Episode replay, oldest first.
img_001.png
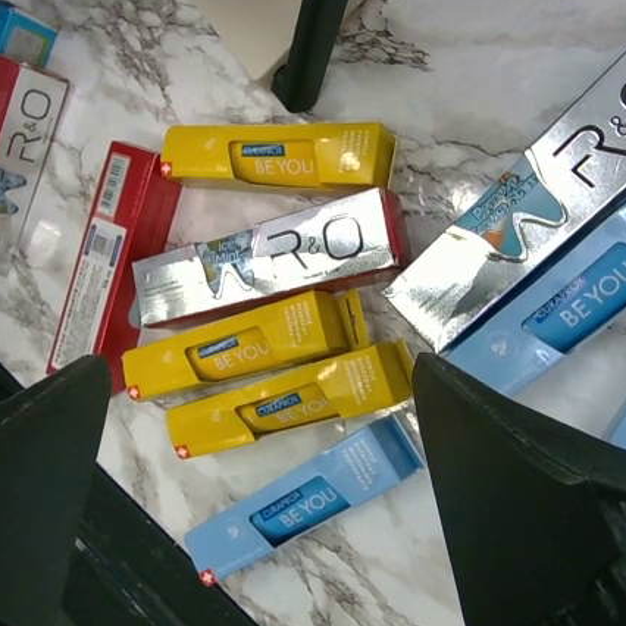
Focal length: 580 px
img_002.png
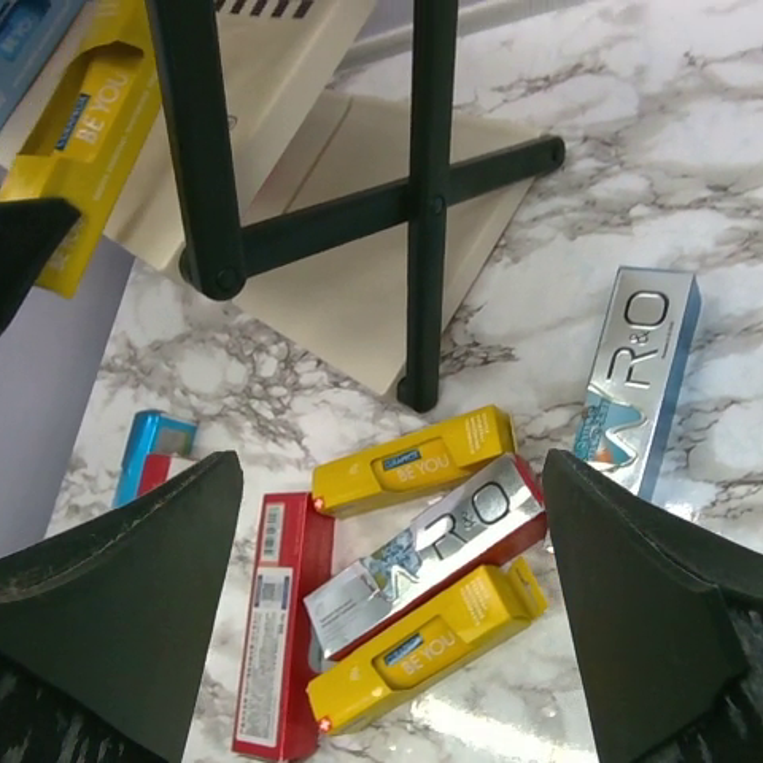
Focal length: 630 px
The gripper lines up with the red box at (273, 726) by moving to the left.
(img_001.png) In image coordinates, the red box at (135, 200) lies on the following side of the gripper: left.
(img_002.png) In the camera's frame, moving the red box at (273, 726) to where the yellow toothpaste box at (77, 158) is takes 6.7 centimeters left, 34.9 centimeters up and 13.0 centimeters back.
